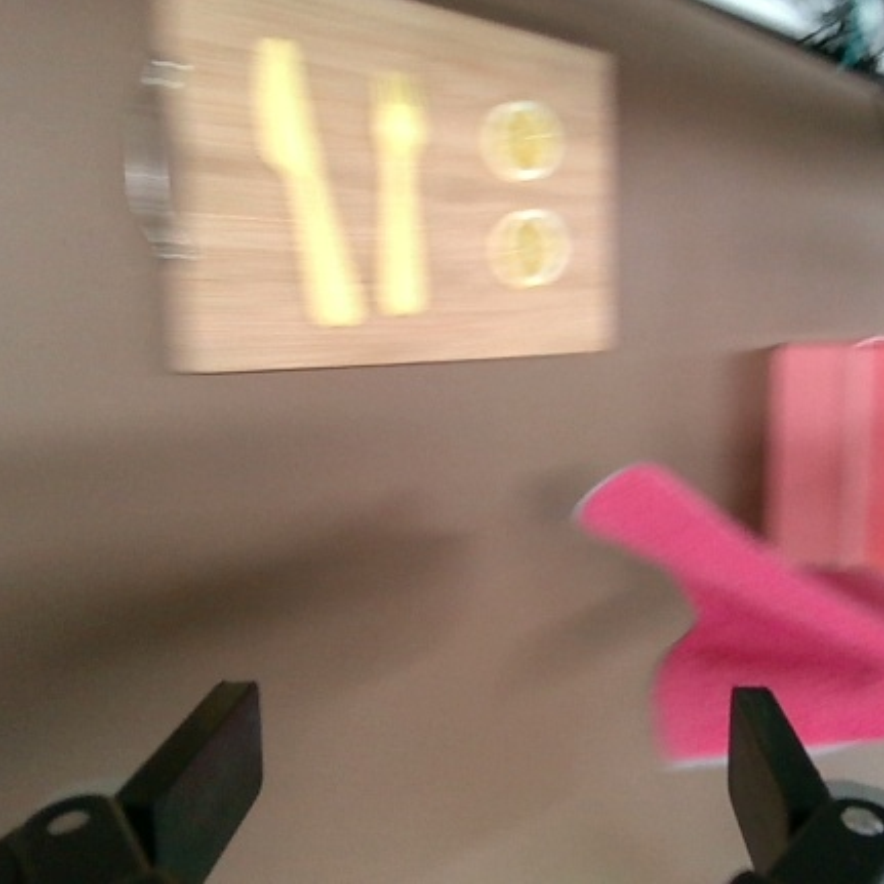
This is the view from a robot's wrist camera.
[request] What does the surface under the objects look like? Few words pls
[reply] plain brownish flat surface
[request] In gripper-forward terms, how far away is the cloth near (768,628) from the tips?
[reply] 11.5 in forward.
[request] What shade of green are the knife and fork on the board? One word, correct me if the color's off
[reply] Yellow
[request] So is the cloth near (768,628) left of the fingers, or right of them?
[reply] Hmm, right.
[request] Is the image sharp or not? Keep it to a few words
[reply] no, noticeable motion blur
